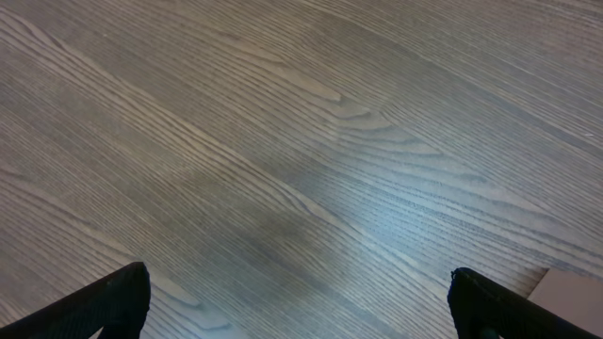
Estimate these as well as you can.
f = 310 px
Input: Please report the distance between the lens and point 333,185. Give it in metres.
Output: I'd estimate 0.346 m.
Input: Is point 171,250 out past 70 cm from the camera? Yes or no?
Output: No
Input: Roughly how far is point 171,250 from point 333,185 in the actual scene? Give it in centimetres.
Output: 19.8 cm or so.
